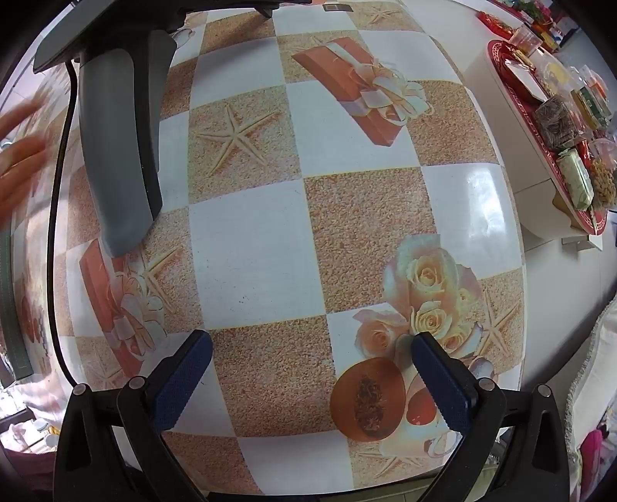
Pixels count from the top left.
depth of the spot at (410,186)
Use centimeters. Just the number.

11.7

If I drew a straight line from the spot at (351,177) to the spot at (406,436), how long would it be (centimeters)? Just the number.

15.8

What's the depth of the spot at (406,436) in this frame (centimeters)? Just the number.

11.1

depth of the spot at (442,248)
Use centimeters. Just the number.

11.6

